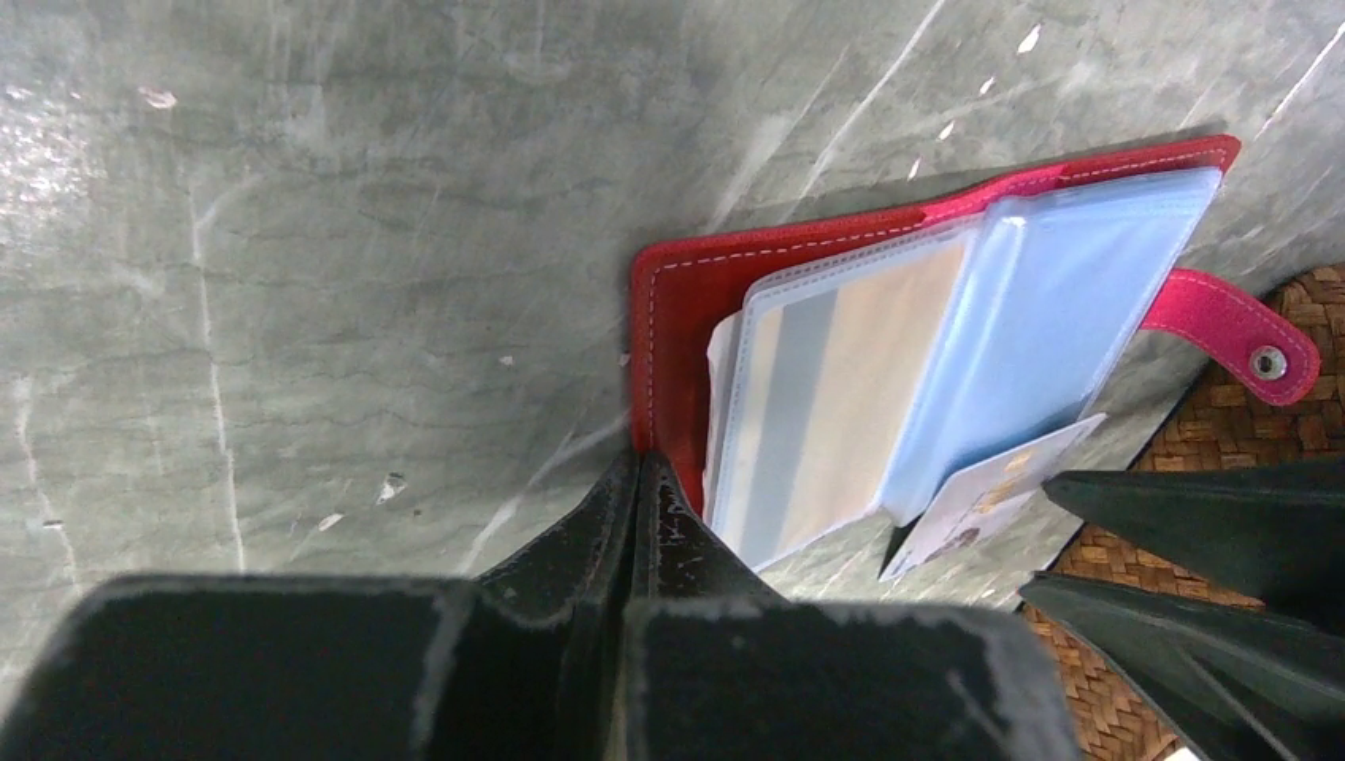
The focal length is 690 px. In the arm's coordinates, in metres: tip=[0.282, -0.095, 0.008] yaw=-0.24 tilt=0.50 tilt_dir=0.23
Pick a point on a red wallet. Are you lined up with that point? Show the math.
Red wallet: pixel (693, 276)
Going straight down, the gripper lands at: (637, 456)
Error right in the image ≈ 0.010 m
Error up in the image ≈ 0.045 m
Image right, in the arm's axes = (cos(yaw), sin(yaw)) = (cos(-0.24), sin(-0.24)) = (0.971, -0.238)
Image up, in the arm's axes = (-sin(yaw), cos(yaw)) = (0.238, 0.971)
Move = error right × image right + error up × image up = 0.010 × (0.971, -0.238) + 0.045 × (0.238, 0.971) = (0.020, 0.041) m
Target = tip + move = (0.282, -0.095) + (0.020, 0.041) = (0.302, -0.054) m
Distance to move = √(0.020² + 0.041²) = 0.046 m
Lined up (within 0.02 m)? 0.046 ≥ 0.02, so no
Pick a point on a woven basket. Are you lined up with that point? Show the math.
Woven basket: pixel (1225, 432)
Going straight down, the gripper lands at: (637, 456)
Error right in the image ≈ 0.235 m
Error up in the image ≈ -0.066 m, ignoring height (the point only appears above the landing spot because of the viewpoint)
Image right, in the arm's axes = (cos(yaw), sin(yaw)) = (cos(-0.24), sin(-0.24)) = (0.971, -0.238)
Image up, in the arm's axes = (-sin(yaw), cos(yaw)) = (0.238, 0.971)
Move = error right × image right + error up × image up = 0.235 × (0.971, -0.238) + (-0.066) × (0.238, 0.971) = (0.212, -0.120) m
Target = tip + move = (0.282, -0.095) + (0.212, -0.120) = (0.494, -0.215) m
Distance to move = √(0.212² + (-0.120)²) = 0.244 m
Lined up (within 0.02 m)? 0.244 ≥ 0.02, so no
